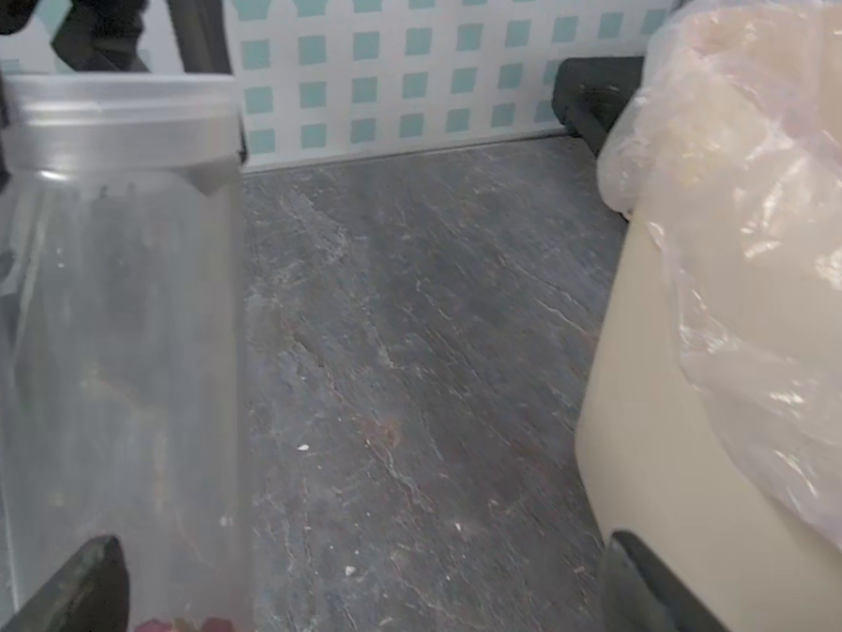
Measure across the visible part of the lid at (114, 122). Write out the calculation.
Physical size: about 4.2 cm
Opposite edges: (10, 124), (239, 120)
Apparent size = sqrt((239 - 10)^2 + (124 - 120)^2) = 229 px
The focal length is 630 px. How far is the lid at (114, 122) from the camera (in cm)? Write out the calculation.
Depth = focal length * physical size / apparent size = 630 * 4.2 / 229 = 11.6 cm
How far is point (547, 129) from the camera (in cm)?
77.5
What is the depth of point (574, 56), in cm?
76.3
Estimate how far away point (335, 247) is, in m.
0.57
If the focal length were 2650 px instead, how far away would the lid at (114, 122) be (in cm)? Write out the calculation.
Depth = focal length * physical size / apparent size = 2650 * 4.2 / 229 = 48.6 cm
